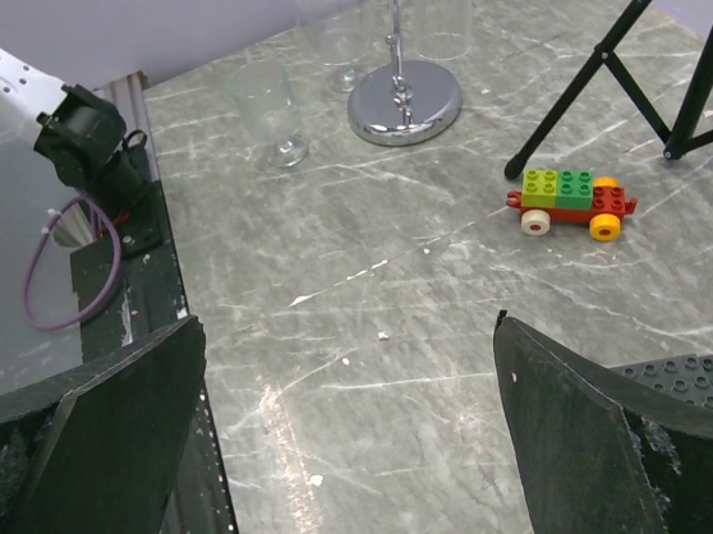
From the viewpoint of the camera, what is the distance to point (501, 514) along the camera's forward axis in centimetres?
37.4

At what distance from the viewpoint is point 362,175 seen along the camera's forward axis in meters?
0.601

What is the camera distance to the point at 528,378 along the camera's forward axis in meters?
0.118

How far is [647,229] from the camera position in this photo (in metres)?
0.482

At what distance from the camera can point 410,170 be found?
0.590m

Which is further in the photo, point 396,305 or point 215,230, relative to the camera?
point 215,230

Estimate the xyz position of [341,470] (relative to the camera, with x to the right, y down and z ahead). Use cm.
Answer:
(-1.2, 16.9, 41.6)

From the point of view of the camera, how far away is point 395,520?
387 mm

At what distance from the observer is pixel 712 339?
41.3cm

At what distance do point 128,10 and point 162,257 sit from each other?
432 millimetres

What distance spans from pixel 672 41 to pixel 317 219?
504mm

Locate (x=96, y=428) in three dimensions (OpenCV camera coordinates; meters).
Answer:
(-0.047, 0.029, 0.092)

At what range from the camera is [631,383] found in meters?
0.093

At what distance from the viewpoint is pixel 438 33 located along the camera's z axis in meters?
0.718

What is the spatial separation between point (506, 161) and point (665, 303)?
0.225 m

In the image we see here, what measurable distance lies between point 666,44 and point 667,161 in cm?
20.7

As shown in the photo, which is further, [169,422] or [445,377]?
[445,377]

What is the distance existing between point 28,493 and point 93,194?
0.604 meters

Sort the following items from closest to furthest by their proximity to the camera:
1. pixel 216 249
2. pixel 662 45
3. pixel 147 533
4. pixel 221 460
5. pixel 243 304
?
pixel 147 533
pixel 221 460
pixel 243 304
pixel 216 249
pixel 662 45

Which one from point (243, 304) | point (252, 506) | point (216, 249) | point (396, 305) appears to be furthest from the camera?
point (216, 249)

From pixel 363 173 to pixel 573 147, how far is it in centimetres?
24.1

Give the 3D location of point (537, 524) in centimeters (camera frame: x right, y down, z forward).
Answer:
(4.1, 5.8, 11.2)

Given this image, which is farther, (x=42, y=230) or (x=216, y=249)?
(x=42, y=230)
